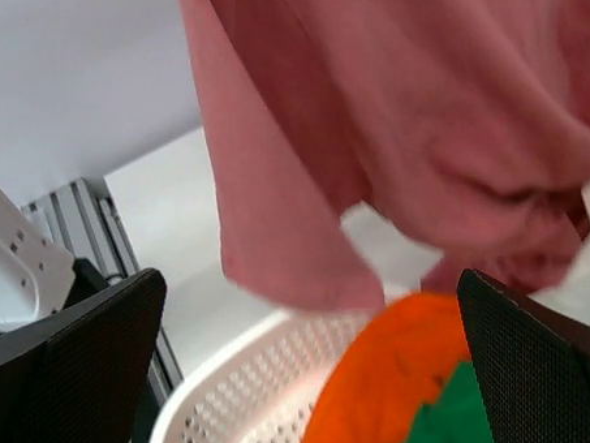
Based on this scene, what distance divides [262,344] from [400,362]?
11.0cm

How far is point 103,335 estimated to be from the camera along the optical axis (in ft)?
0.375

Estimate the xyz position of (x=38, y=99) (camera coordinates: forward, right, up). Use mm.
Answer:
(626, -311, 148)

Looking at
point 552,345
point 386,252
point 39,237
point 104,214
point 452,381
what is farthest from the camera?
point 104,214

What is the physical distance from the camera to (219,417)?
0.414 meters

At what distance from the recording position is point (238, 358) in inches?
15.74

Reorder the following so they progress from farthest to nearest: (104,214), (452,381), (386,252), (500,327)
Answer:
(104,214), (386,252), (452,381), (500,327)

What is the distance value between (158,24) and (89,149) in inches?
7.66

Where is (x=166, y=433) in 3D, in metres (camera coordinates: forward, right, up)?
(0.374, -0.094, -0.154)

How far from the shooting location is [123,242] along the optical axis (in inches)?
24.98

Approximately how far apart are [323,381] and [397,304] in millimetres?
110

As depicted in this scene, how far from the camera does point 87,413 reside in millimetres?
107

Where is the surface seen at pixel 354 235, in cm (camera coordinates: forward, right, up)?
(55.7, 6.6, -1.5)

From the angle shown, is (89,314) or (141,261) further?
(141,261)

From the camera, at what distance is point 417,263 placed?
513mm

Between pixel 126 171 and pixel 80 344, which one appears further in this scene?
pixel 126 171

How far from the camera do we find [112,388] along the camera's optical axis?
0.119 m

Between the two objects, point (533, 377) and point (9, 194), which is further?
point (9, 194)

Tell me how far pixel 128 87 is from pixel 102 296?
604 mm

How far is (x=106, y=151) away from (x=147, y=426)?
400 millimetres

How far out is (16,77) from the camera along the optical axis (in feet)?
1.960

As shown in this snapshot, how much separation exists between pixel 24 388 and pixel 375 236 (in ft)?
1.580

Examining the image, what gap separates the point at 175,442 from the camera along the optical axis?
1.247 feet
